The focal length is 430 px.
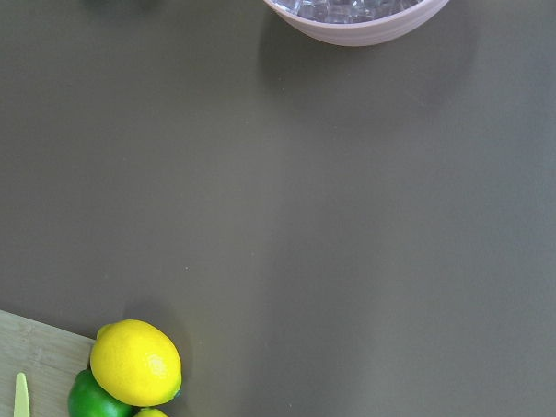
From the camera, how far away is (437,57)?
1.245 ft

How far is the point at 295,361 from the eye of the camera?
38.0cm

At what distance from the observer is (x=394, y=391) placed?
35.4 cm

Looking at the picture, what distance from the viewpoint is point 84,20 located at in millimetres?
504

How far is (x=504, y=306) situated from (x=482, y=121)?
0.154 m

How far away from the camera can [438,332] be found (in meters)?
0.350

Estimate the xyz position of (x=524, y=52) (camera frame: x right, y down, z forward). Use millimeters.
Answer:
(209, -133, 359)

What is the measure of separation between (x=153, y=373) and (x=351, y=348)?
0.172m

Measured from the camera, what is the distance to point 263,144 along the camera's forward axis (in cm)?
41.7

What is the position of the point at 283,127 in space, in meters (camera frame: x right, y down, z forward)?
(0.006, -0.079, 0.413)

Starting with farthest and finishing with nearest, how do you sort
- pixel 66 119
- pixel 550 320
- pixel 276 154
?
pixel 66 119 → pixel 276 154 → pixel 550 320

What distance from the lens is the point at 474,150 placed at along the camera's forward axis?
0.360 metres

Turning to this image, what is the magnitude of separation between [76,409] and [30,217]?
22.2cm

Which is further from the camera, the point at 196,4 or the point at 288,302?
the point at 196,4

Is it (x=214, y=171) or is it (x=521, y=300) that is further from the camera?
(x=214, y=171)

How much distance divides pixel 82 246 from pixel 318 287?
0.857 ft

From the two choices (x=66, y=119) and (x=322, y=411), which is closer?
(x=322, y=411)

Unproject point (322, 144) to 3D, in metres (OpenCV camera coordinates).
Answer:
(0.042, -0.060, 0.399)

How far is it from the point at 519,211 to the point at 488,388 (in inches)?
5.64

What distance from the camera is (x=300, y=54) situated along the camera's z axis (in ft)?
1.371

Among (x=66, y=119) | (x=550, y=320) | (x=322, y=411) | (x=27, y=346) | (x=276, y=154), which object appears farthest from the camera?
(x=66, y=119)

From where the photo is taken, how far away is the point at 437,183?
1.199 feet

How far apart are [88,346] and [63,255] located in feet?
0.345
